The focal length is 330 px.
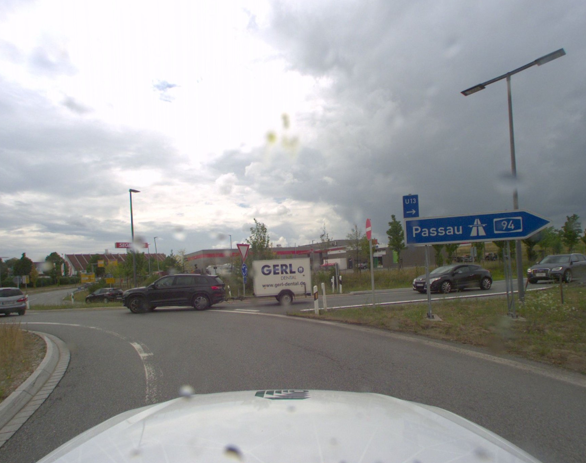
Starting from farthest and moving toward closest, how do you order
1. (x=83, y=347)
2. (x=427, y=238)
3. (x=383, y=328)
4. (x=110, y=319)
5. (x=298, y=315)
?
1. (x=110, y=319)
2. (x=298, y=315)
3. (x=427, y=238)
4. (x=383, y=328)
5. (x=83, y=347)

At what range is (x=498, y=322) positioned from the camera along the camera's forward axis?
793cm

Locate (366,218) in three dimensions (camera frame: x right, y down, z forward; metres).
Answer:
(2.46, -0.40, 11.30)

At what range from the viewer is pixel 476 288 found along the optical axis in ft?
58.4

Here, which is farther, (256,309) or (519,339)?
(256,309)

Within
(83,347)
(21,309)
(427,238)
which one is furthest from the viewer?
(21,309)

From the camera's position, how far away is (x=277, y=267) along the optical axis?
14.9m

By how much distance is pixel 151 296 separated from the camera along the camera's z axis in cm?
1379

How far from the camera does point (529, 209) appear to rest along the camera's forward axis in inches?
349

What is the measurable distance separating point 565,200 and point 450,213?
2.46 m

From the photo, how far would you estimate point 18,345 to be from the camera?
6132 millimetres

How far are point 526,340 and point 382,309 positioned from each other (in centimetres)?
505

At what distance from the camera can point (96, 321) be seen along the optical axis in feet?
37.3

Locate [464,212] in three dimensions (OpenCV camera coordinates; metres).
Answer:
(4.69, -0.48, 9.34)

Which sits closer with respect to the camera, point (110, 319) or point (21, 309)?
point (110, 319)

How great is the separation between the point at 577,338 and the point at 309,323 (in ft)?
18.6

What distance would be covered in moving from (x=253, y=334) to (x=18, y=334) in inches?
209

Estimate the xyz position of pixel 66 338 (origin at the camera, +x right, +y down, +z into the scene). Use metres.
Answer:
(-5.75, 2.68, 7.82)

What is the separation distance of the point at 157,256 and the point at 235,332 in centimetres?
4835

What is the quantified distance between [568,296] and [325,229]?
30.5 meters

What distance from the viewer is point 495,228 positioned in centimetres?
887

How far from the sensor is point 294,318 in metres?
10.1
